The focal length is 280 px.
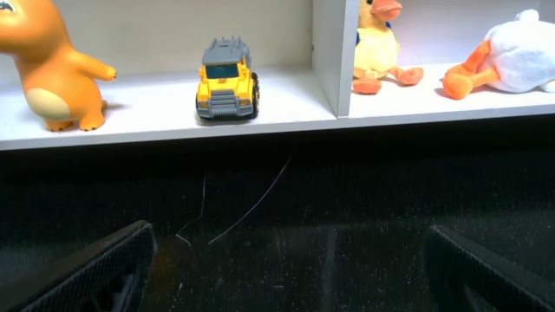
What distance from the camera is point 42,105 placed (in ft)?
0.889

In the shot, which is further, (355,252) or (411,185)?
(411,185)

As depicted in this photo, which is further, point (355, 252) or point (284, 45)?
point (284, 45)

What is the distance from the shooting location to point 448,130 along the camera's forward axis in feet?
1.414

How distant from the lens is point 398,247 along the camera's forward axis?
263 millimetres

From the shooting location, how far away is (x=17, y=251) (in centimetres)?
28.5

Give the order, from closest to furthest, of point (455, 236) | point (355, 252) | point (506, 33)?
point (455, 236)
point (355, 252)
point (506, 33)

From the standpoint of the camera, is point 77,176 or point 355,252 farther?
point 77,176

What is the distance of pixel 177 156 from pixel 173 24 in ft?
0.641

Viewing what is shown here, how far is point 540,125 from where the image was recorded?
1.422 feet

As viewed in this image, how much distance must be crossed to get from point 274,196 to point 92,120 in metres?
0.216

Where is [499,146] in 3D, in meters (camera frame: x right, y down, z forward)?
(0.320, -0.014, 0.390)

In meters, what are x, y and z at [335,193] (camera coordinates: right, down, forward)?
(0.075, 0.044, 0.330)

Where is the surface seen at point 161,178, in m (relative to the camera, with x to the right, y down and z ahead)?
(-0.146, 0.029, 0.374)

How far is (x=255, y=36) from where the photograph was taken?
42.8 cm

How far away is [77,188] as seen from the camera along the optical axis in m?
0.367

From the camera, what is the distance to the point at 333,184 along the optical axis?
344 millimetres

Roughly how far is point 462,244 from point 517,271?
16mm

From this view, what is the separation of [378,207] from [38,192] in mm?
427

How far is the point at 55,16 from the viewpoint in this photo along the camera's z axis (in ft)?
0.826

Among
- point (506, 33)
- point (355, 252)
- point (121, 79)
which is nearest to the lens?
point (355, 252)

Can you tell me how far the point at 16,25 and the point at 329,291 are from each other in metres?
0.337

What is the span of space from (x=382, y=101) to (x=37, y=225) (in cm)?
41.6
